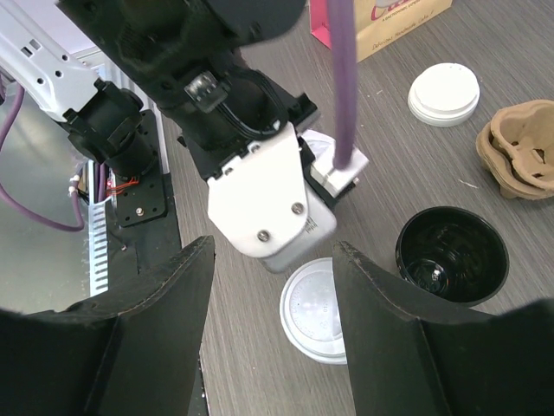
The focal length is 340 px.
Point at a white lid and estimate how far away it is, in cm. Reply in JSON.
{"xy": [443, 99], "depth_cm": 45.1}
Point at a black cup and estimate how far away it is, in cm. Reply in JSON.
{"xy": [451, 253], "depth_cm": 34.5}
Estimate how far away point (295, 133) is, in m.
0.199
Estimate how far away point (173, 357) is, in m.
0.094
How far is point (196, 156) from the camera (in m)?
0.218
